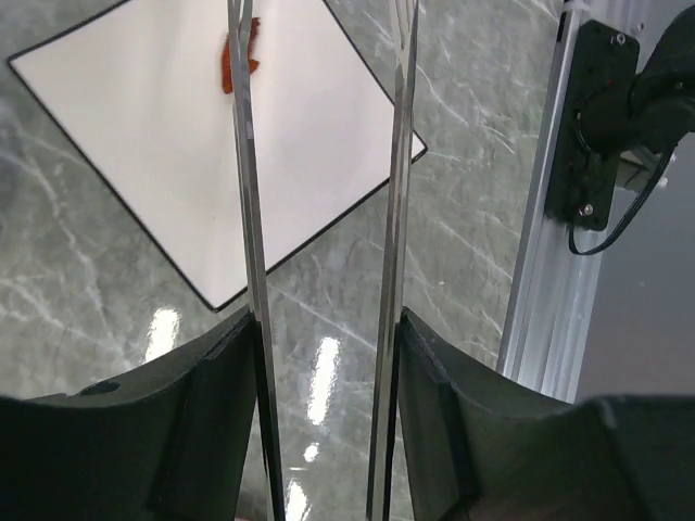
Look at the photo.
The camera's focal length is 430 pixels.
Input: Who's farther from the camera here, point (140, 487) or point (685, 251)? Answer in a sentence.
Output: Point (685, 251) is deeper.
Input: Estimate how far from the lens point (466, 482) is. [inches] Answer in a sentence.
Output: It's roughly 2.4 inches from the lens.
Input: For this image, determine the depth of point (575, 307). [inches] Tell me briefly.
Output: Roughly 16.6 inches.
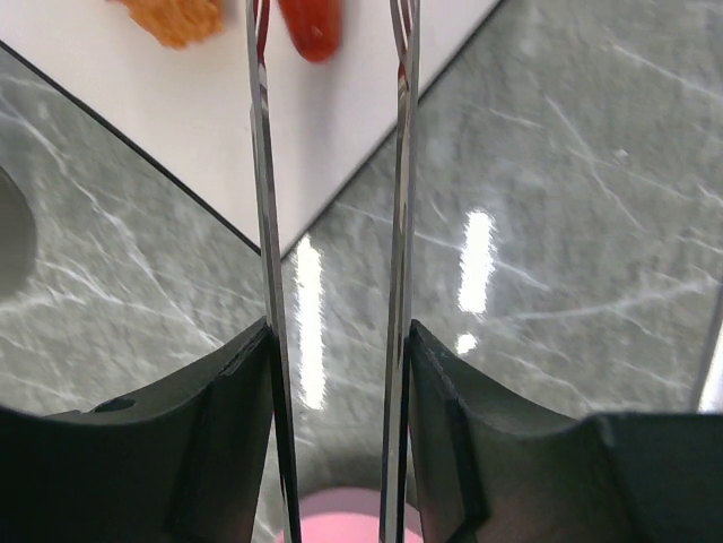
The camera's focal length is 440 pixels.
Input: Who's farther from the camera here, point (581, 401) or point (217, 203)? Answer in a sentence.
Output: Point (581, 401) is deeper.
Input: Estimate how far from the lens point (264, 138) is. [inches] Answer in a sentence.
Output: It's roughly 8.8 inches from the lens.
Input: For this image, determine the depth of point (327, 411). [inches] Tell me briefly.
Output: Roughly 11.4 inches.
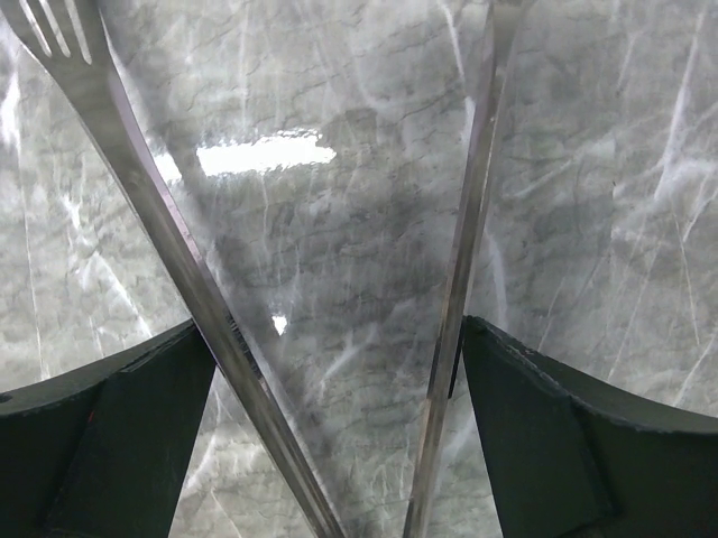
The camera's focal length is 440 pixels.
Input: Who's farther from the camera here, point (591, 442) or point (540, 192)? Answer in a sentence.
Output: Point (540, 192) is deeper.
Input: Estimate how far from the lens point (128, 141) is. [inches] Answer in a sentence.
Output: It's roughly 5.3 inches from the lens.
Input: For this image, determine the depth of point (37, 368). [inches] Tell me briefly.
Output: Roughly 6.3 inches.
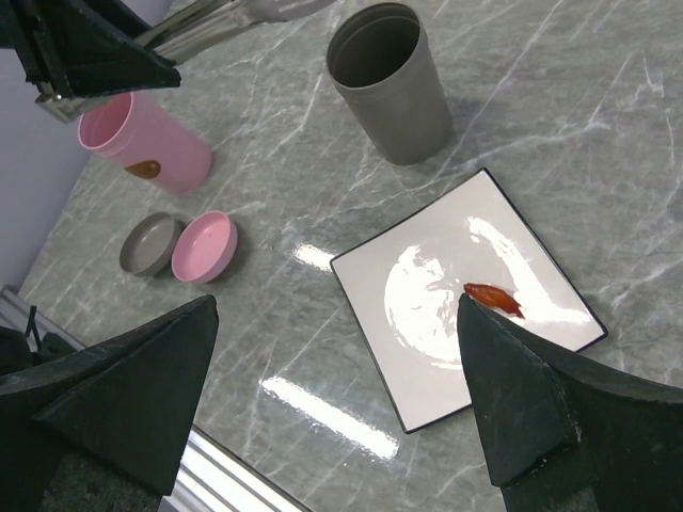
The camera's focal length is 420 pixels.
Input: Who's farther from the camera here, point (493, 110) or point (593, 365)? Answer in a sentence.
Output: Point (493, 110) is deeper.
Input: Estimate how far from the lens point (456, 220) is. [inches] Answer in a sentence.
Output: It's roughly 18.7 inches from the lens.
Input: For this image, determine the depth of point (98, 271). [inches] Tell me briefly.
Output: Roughly 28.3 inches.
